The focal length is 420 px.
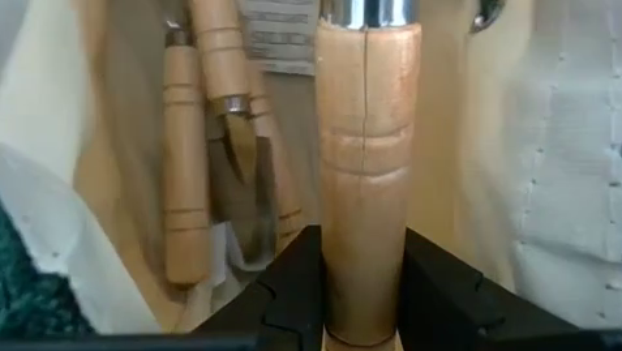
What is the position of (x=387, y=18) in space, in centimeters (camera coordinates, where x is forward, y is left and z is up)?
(6.5, -1.2, 2.4)

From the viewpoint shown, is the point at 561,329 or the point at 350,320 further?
the point at 350,320

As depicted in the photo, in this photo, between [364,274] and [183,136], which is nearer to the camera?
[364,274]

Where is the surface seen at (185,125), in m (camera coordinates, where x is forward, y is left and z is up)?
(0.161, 0.048, 0.019)

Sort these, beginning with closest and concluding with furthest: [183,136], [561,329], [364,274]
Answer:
[561,329] < [364,274] < [183,136]

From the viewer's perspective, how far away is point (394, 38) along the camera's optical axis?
0.215ft

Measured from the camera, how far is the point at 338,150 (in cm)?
7.5

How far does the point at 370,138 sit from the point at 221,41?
10.8cm

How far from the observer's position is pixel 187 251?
0.521 feet

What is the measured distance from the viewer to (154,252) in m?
0.167

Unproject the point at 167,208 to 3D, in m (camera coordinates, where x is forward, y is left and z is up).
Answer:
(0.160, 0.054, -0.012)

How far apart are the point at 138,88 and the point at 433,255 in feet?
0.462

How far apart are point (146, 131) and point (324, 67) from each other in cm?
12.4

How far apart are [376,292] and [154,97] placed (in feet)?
0.437

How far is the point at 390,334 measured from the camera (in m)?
0.092

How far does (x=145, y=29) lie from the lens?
7.03 inches

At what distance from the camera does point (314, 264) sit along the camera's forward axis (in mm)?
82

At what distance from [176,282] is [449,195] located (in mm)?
130

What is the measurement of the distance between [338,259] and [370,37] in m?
0.042

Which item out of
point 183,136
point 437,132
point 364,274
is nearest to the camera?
point 364,274

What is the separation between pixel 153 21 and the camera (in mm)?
180

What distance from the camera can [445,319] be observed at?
0.068 m

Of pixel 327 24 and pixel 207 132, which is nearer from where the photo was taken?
pixel 327 24
